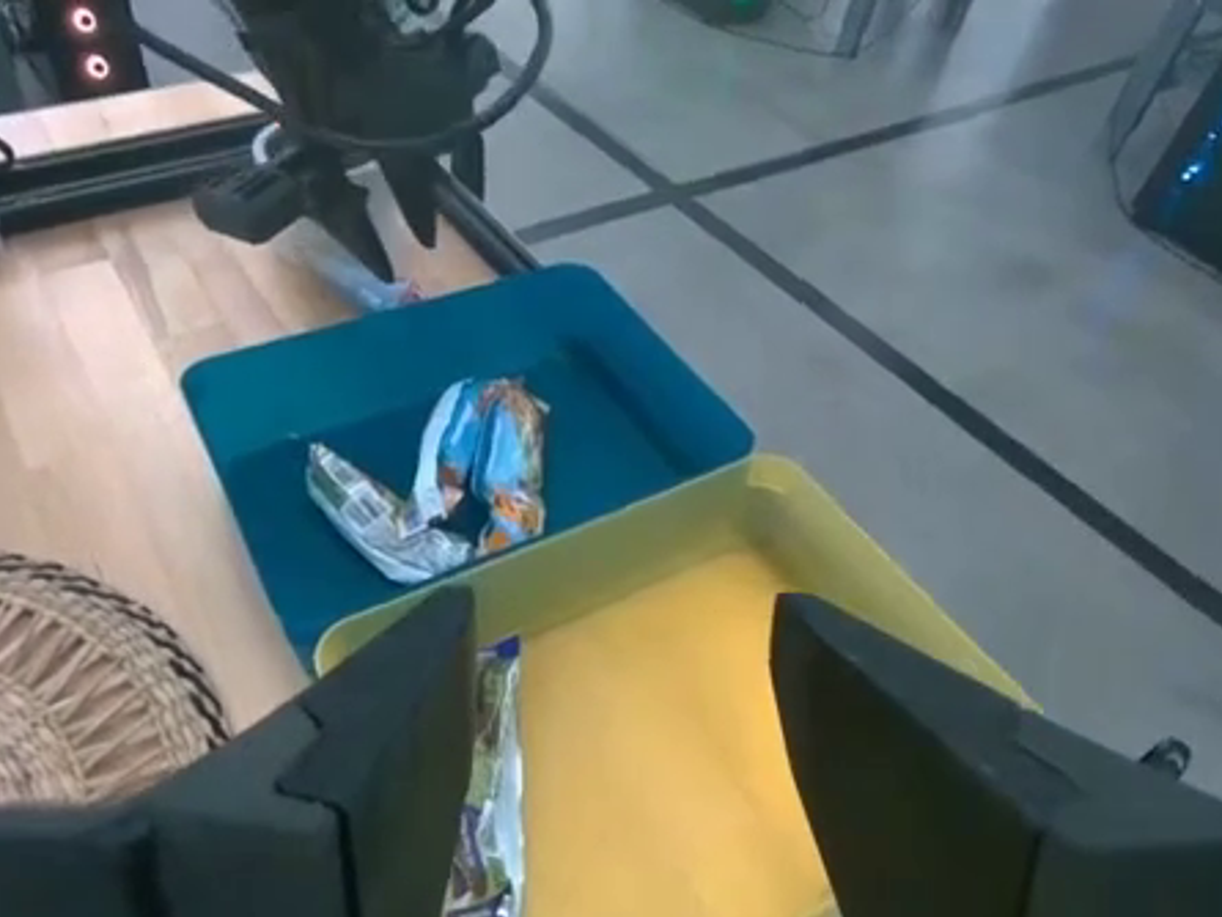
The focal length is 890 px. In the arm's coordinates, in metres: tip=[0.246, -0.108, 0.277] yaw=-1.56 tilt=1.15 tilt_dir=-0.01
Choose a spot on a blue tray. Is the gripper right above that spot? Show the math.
Blue tray: at (457, 481)
Spot straight below the gripper: below the image
Error right in the image ≈ -0.042 m
Error up in the image ≈ 0.279 m
Image right, in the arm's axes = (cos(yaw), sin(yaw)) = (cos(-1.56), sin(-1.56)) = (0.011, -1.000)
Image up, in the arm's axes = (-sin(yaw), cos(yaw)) = (1.000, 0.011)
Move = error right × image right + error up × image up = -0.042 × (0.011, -1.000) + 0.279 × (1.000, 0.011) = (0.279, 0.045) m
Target = tip + move = (0.246, -0.108) + (0.279, 0.045) = (0.525, -0.063) m
Length of the move = √(0.279² + 0.045²) = 0.283 m
Lined up (within 0.02 m)? 0.283 ≥ 0.02, so no
